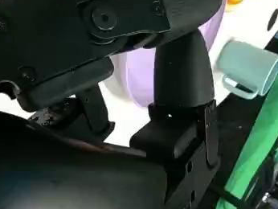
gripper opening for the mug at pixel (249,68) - 4.4 inches
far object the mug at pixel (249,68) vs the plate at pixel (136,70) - the mug
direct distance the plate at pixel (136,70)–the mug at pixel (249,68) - 10.5 inches
